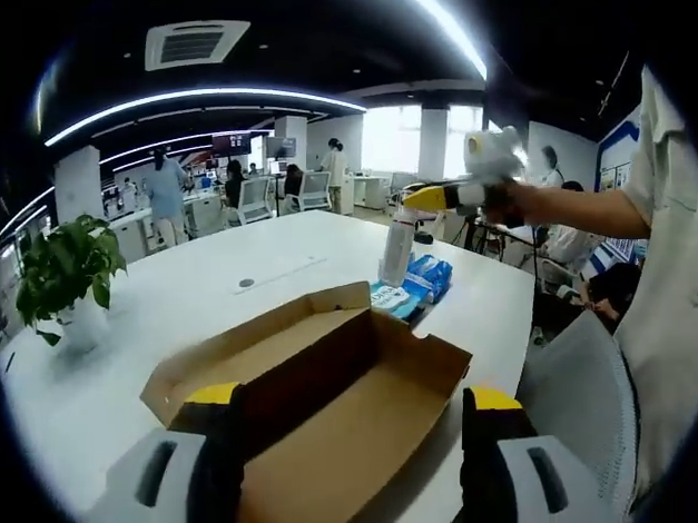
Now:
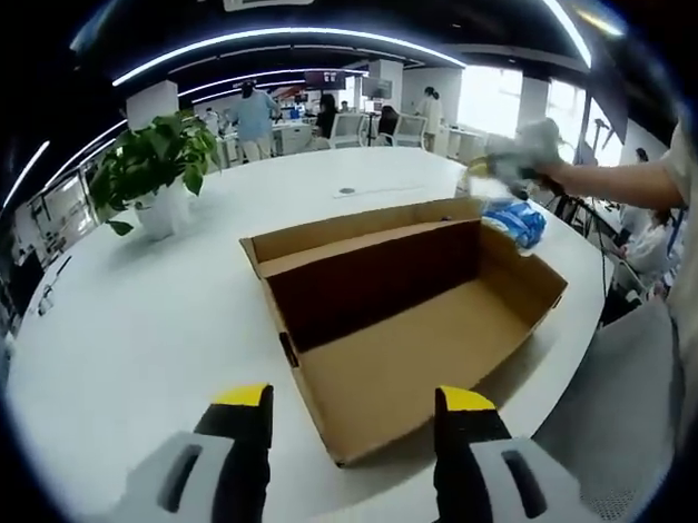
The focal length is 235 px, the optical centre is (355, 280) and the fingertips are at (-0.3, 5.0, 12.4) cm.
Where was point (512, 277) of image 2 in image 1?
[415, 357]
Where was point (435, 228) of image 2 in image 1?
[329, 331]
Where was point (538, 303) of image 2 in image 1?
[447, 376]
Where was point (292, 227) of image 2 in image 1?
[193, 347]
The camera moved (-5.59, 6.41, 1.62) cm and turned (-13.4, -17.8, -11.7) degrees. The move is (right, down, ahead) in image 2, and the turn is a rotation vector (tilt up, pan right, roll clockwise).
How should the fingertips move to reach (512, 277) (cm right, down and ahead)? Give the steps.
Same point in image 1: (415, 357)
Lens distortion: too large to triangulate
Depth by eye ≈ 26.5 cm
Right of the camera ≈ 21.2 cm
Down from the camera ≈ -0.3 cm
Offset = (right, down, depth) - fingertips = (21.2, -0.3, 26.5) - (-0.3, 5.0, 12.4) = (21.5, -5.3, 14.1) cm
Between the fingers? no
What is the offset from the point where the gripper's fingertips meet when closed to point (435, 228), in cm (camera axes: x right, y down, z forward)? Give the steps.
Same point in image 1: (329, 331)
Lens distortion: too large to triangulate
Depth by eye ≈ 25.6 cm
Right of the camera ≈ 9.3 cm
Down from the camera ≈ -5.9 cm
Offset = (right, down, depth) - fingertips = (9.3, -5.9, 25.6) - (-0.3, 5.0, 12.4) = (9.6, -10.9, 13.2) cm
Between the fingers? no
